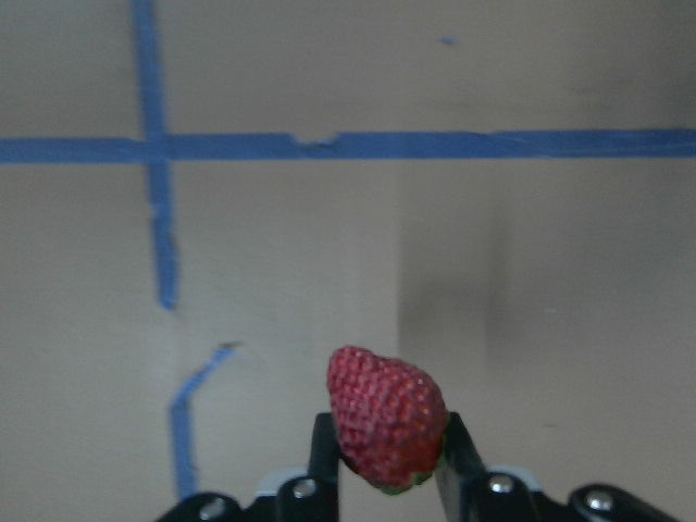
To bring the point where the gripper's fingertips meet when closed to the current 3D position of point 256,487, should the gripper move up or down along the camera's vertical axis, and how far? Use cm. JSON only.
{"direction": "down", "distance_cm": 3.9}

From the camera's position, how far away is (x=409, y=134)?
0.19 m

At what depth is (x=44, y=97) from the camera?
0.19m

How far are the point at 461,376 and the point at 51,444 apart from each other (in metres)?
0.18

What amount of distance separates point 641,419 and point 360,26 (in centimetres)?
18.5

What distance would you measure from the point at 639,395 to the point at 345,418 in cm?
13.2

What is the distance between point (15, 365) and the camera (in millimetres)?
215

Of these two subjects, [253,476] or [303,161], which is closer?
[303,161]

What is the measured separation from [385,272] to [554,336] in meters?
0.07

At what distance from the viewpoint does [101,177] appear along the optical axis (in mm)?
198

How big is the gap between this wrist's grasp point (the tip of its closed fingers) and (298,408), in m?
0.06

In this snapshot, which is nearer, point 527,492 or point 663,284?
point 527,492

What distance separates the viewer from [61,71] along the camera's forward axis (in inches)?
7.55

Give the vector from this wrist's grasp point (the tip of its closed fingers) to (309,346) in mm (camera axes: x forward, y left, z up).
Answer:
(43, 28, 24)

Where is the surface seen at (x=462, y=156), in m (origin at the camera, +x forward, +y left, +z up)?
(0.187, -0.042, 0.039)

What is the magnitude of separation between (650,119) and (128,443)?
24.3 centimetres

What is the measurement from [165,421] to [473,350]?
13.2cm

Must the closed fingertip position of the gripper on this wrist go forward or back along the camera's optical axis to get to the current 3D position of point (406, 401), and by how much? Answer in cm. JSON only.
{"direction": "back", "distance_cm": 2.9}

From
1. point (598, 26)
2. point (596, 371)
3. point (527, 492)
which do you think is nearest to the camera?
point (527, 492)

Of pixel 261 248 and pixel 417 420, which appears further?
pixel 261 248

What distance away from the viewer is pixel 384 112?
0.610ft

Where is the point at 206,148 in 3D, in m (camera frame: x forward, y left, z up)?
(0.193, 0.055, 0.044)

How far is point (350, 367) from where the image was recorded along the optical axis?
0.14m

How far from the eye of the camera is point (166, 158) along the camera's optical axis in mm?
194

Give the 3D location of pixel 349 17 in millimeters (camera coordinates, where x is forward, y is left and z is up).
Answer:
(181, 0, 88)

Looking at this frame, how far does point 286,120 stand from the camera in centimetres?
18.9

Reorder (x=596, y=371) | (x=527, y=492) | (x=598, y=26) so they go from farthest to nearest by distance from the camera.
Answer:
(x=596, y=371) > (x=598, y=26) > (x=527, y=492)
